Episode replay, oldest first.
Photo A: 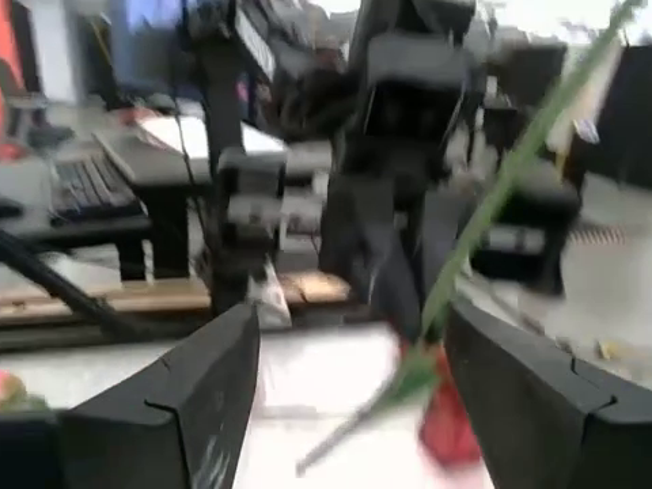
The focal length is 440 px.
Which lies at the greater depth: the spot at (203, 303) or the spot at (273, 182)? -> spot at (203, 303)
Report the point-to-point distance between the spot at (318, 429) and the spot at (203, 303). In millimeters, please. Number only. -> 295
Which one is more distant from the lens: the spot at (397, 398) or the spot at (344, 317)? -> spot at (344, 317)
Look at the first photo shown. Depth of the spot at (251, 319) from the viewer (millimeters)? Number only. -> 92
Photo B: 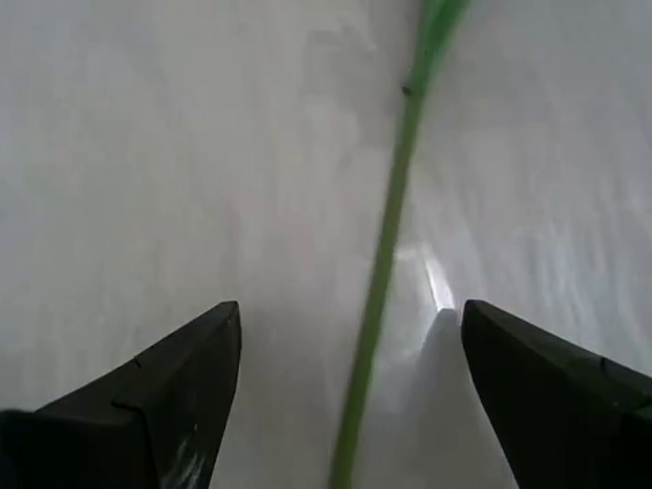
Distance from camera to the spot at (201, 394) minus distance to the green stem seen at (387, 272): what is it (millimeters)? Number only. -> -46
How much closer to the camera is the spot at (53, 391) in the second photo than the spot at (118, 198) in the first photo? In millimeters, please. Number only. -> 761
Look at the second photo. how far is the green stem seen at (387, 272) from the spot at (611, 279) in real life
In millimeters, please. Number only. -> 64
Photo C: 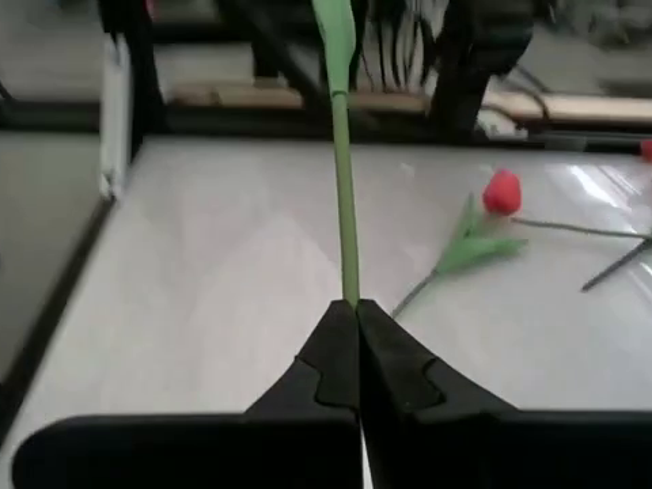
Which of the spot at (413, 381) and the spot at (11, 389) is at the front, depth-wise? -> spot at (413, 381)
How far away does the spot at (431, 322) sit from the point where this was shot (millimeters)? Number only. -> 328
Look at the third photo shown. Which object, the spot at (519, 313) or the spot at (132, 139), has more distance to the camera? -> spot at (132, 139)
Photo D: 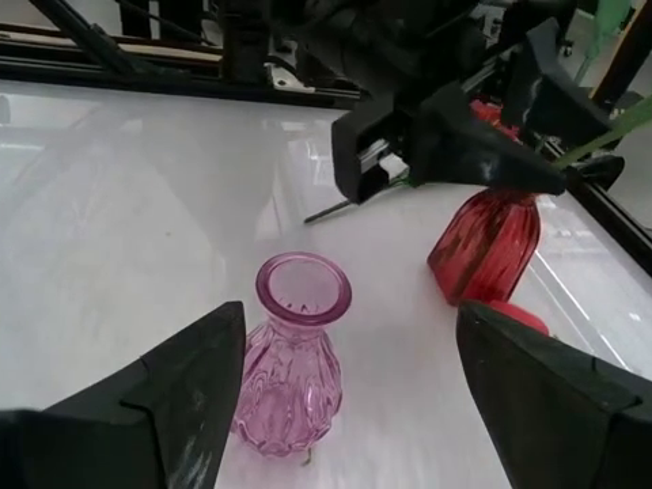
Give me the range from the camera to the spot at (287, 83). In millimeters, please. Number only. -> 539
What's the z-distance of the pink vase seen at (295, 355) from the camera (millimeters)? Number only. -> 183
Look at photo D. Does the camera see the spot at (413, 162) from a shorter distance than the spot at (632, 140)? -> yep
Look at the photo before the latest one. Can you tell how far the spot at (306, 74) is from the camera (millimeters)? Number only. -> 467
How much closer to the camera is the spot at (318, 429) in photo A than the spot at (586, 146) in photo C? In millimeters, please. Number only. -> 79
